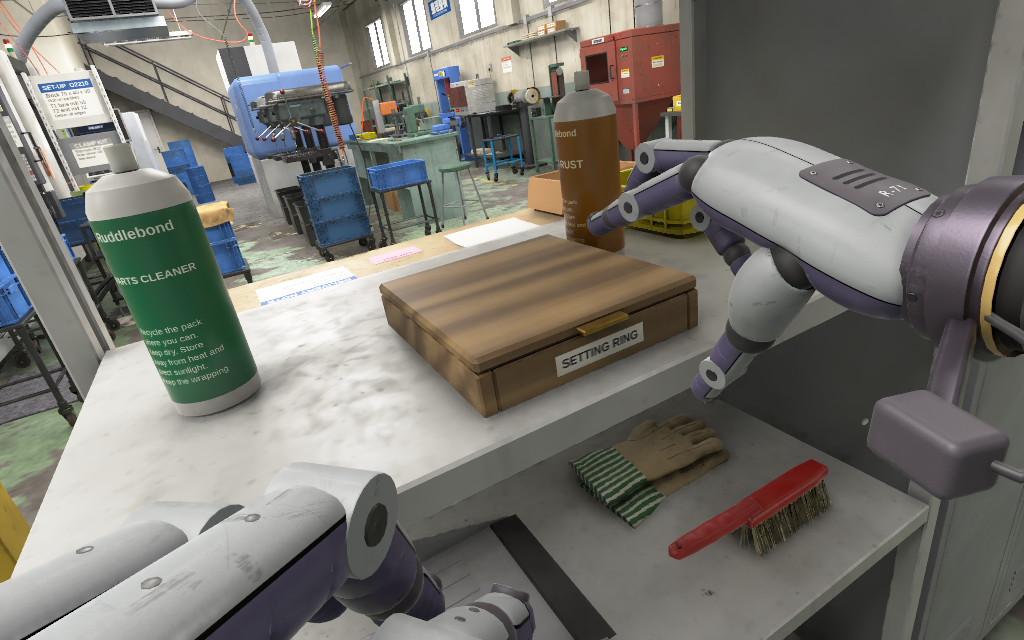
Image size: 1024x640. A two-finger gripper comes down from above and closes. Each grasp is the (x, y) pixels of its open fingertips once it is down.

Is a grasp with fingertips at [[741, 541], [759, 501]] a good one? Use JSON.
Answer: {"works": false, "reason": "too_narrow"}

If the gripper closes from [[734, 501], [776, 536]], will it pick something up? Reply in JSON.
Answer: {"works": true}

